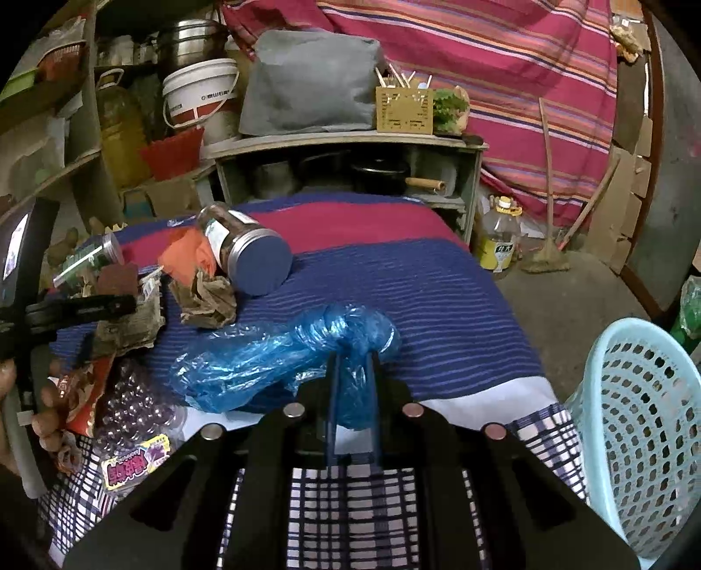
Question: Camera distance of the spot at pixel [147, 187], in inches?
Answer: Along the camera's viewing axis, the spot at pixel [147, 187] is 23 inches out.

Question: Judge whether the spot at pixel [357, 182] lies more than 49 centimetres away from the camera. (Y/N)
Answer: Y

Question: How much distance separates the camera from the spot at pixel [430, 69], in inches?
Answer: The spot at pixel [430, 69] appears at a camera distance of 29 inches.

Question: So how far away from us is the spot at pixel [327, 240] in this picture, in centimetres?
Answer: In camera coordinates, the spot at pixel [327, 240] has a depth of 28 centimetres.

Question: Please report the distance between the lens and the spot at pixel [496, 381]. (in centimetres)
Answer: From the lens, the spot at pixel [496, 381] is about 15 centimetres away.

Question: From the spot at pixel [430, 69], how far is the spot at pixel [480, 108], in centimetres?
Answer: The estimated distance from the spot at pixel [480, 108] to the spot at pixel [430, 69] is 27 centimetres.

